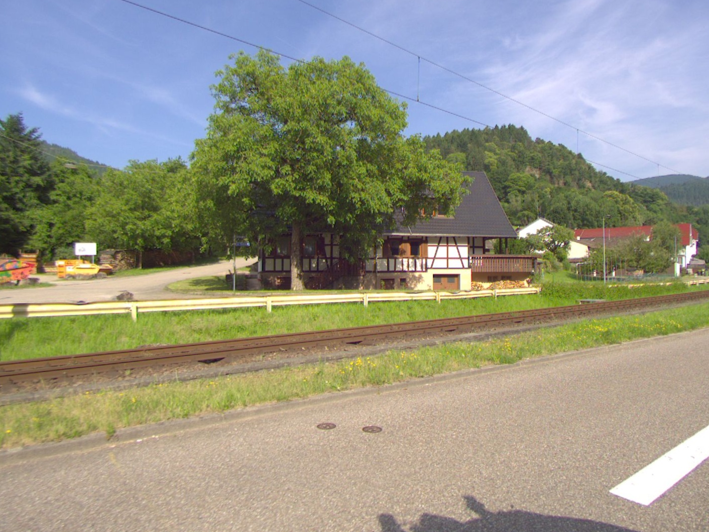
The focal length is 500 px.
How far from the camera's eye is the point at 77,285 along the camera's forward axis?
114 ft

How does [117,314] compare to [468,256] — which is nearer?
[117,314]

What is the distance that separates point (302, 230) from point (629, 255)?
54078 mm

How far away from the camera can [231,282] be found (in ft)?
107

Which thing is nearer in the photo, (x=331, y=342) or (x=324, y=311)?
(x=331, y=342)

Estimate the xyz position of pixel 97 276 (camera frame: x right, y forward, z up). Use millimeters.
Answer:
(-21939, 42423, -864)

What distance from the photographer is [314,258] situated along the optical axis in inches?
1334

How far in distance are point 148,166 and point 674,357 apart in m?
50.1

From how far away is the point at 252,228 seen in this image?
2939 cm

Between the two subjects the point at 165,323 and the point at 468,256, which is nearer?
the point at 165,323

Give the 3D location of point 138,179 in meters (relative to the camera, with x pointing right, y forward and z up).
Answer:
(-20.20, 46.38, 7.81)

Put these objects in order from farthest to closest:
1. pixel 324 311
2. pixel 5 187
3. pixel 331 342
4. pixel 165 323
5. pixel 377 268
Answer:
pixel 5 187 → pixel 377 268 → pixel 324 311 → pixel 165 323 → pixel 331 342

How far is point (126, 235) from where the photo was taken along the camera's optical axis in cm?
4587

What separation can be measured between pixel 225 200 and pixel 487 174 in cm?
2430

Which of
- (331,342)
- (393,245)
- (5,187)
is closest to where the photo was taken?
(331,342)

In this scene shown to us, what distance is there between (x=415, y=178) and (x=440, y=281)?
473 inches

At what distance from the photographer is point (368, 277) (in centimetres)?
3459

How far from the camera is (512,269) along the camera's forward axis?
3700 centimetres

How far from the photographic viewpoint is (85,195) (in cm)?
6704

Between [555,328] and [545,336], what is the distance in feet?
7.25

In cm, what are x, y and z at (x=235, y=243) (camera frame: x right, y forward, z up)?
(-630, 2640, 112)

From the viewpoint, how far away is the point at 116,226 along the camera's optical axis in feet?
149

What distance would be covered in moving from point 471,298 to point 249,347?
581 inches
